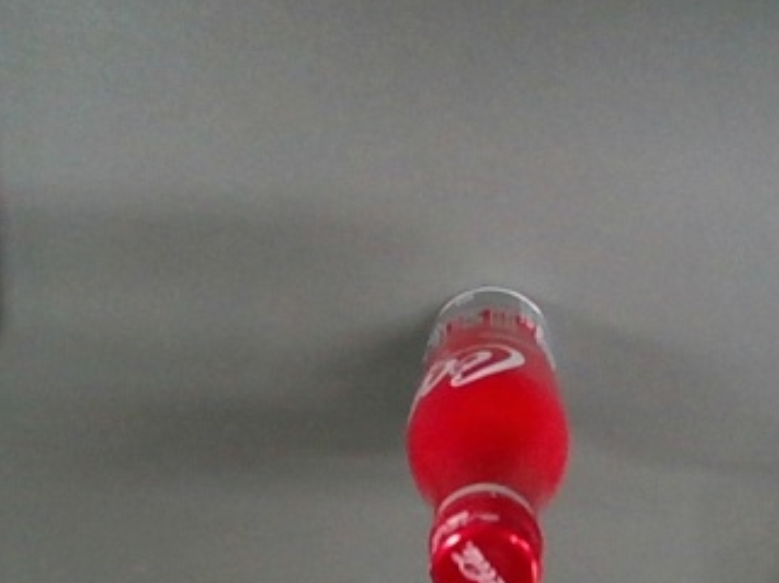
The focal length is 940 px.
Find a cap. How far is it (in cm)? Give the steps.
Position in the image: (484, 545)
Edges: (430, 552), (542, 552)
Span in the image = 542 − 430 = 112 px
Actual span ≈ 2.7 cm
Depth = focal length × actual span / span in the image = 940 × 2.7 / 112 = 22.7 cm
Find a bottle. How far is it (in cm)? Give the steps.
Position in the image: (488, 423)
Edges: (408, 453), (566, 453)
Span in the image = 566 − 408 = 158 px
Actual span ≈ 4.8 cm
Depth = focal length × actual span / span in the image = 940 × 4.8 / 158 = 28.6 cm
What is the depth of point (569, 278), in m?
0.39
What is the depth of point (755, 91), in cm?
36.8
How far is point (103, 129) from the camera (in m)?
0.38
